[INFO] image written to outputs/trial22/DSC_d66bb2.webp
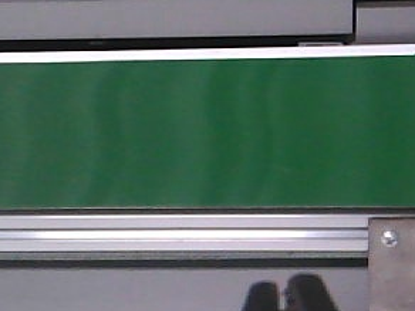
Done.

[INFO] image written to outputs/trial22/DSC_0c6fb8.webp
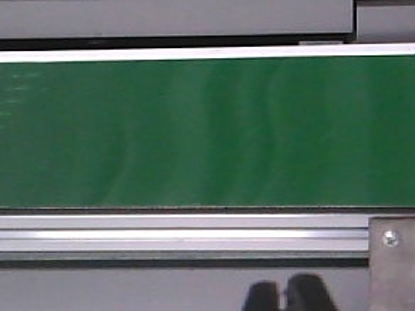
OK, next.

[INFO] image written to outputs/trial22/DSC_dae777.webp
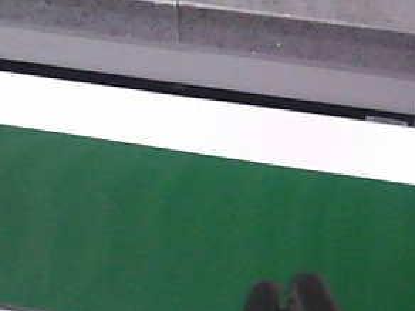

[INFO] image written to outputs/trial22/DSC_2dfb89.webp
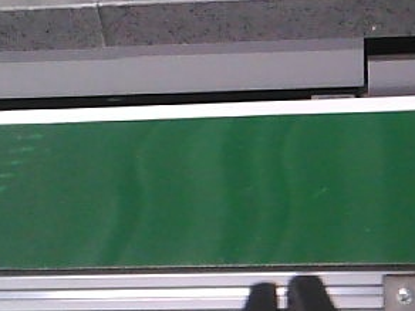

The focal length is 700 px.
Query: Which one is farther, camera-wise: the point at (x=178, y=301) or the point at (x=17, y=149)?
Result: Farther: the point at (x=17, y=149)
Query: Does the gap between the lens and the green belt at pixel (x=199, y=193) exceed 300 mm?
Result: yes
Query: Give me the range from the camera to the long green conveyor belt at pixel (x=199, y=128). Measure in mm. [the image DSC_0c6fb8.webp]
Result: Somewhere near 352 mm.
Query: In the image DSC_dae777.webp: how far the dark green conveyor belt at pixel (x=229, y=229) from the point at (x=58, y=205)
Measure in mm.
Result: roughly 103 mm
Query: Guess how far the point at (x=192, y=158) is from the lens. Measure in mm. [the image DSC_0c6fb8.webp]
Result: The depth is 330 mm.
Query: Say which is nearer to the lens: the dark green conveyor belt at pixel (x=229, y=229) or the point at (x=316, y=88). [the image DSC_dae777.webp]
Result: It's the dark green conveyor belt at pixel (x=229, y=229).
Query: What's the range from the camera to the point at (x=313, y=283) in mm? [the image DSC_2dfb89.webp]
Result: Estimated at 108 mm.
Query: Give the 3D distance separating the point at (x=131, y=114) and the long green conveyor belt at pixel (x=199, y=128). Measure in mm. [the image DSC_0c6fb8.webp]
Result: I'd say 42 mm.
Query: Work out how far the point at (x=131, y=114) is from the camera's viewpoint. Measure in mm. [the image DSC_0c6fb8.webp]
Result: Maybe 372 mm.
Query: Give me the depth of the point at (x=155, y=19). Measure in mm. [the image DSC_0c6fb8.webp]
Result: Close to 605 mm.
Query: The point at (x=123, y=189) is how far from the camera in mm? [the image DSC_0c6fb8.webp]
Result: 315 mm or so.
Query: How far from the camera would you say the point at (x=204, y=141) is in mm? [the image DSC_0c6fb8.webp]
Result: Around 341 mm.
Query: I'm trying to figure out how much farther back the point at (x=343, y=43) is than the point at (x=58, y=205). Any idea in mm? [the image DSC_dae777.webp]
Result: Looks like 143 mm.
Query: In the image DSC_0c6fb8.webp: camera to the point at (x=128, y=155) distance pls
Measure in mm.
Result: 339 mm, roughly.
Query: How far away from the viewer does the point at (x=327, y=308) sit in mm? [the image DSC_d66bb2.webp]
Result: Its depth is about 99 mm.
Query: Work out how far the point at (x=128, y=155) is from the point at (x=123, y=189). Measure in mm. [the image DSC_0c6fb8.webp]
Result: roughly 28 mm
